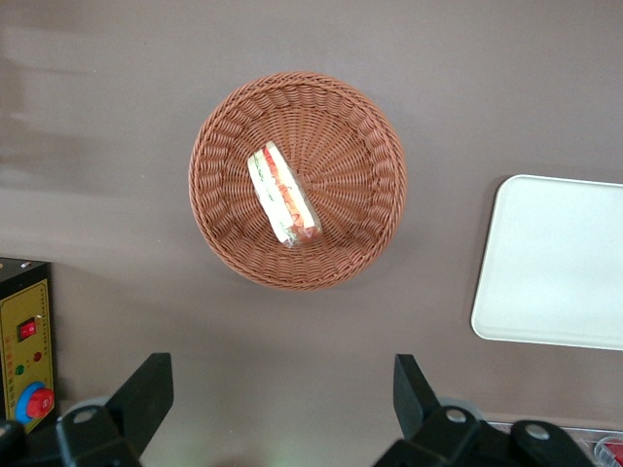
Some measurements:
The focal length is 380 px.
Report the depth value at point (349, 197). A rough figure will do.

56 cm

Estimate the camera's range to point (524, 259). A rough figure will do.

59 cm

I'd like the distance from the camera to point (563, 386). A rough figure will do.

64 cm

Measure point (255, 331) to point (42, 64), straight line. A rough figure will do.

49 cm

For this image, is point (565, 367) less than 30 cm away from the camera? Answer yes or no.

No

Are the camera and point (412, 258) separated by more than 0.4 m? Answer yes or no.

Yes

